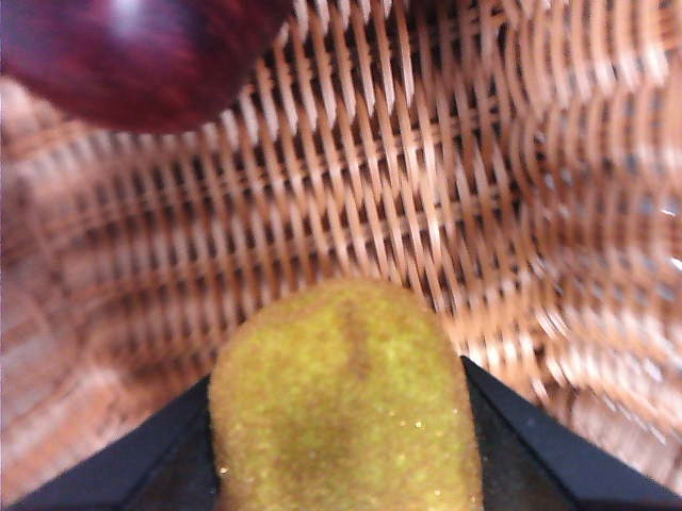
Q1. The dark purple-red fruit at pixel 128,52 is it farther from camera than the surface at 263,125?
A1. No.

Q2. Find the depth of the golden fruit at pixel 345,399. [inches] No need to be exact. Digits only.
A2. 3

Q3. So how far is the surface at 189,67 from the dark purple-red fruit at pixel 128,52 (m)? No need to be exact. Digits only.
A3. 0.01

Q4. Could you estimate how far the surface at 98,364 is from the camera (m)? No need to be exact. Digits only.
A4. 0.14

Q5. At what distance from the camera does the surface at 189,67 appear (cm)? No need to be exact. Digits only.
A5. 8

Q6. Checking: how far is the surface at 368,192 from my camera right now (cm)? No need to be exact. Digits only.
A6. 13

